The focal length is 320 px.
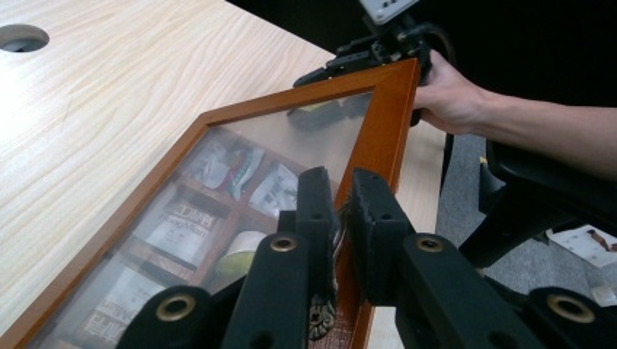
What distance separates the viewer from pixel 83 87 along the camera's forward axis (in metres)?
0.34

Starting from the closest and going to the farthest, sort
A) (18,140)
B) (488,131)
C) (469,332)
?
(469,332) < (18,140) < (488,131)

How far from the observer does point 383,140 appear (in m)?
0.16

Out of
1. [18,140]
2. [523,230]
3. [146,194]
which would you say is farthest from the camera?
[523,230]

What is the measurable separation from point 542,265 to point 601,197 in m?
1.19

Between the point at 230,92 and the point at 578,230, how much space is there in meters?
1.58

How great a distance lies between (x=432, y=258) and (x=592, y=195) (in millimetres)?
435

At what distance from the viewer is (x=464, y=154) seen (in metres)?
1.60

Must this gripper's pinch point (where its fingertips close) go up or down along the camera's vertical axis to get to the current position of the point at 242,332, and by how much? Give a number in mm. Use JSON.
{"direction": "down", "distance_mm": 18}

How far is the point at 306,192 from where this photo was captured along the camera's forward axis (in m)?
0.09

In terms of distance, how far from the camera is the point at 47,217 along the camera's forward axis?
0.840ft

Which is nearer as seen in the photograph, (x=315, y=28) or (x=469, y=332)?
(x=469, y=332)

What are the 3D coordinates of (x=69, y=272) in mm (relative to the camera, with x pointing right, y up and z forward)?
(-162, -66, 212)

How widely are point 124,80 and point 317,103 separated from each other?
255 mm

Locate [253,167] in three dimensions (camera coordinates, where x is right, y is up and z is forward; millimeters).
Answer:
(-38, 5, 221)

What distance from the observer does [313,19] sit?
2.045 ft

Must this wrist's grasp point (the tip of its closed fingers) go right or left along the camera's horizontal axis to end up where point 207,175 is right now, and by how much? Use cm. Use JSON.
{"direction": "left", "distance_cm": 8.6}

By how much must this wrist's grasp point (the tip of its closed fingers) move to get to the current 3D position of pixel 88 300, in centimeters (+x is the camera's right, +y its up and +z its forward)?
(-14.9, -7.2, 8.4)

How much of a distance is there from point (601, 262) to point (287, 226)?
6.155 ft

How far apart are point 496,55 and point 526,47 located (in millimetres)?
43

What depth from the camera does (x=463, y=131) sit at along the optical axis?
0.35 meters

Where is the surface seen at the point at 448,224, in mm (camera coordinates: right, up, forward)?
(577, -205, 1297)

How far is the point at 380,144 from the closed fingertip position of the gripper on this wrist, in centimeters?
6.0

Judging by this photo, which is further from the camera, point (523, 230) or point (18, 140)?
point (523, 230)

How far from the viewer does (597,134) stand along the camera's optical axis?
1.142ft

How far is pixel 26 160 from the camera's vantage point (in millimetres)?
276

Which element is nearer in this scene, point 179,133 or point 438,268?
point 438,268
